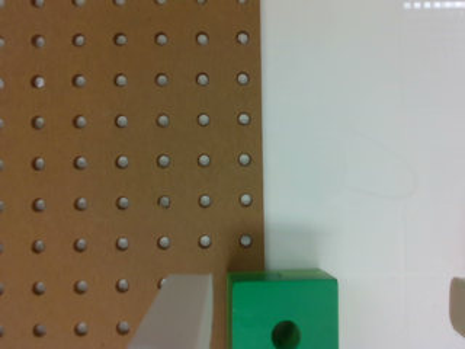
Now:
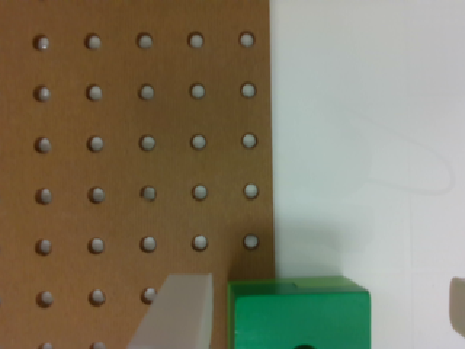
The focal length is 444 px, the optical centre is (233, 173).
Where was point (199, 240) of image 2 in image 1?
[204, 239]
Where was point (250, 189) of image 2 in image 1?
[245, 198]
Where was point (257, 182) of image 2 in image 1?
[251, 193]
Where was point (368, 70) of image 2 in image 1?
[340, 103]
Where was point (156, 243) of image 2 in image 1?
[169, 242]
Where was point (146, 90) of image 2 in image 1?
[162, 119]
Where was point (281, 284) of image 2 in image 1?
[269, 274]
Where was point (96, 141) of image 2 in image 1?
[122, 160]
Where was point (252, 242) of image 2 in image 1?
[246, 241]
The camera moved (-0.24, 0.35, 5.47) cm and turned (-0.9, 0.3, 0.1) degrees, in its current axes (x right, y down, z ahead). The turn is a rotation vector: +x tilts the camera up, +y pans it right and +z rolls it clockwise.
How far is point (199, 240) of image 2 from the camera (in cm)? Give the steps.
In image 1: (204, 239)
Lens distortion: small
Without the rotation = (204, 239) rotated by (0.9, -0.3, -0.1) degrees = (202, 232)
Parallax in y = 232 − 240 = -8 px, too small to triangulate
Estimated depth ≈ 22.2 cm
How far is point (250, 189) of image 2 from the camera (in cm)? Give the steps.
In image 1: (245, 198)
Lens distortion: small
Without the rotation = (245, 198) rotated by (0.9, -0.3, -0.1) degrees = (243, 191)
Parallax in x = 243 − 250 = -7 px, too small to triangulate
Estimated depth ≈ 22.4 cm
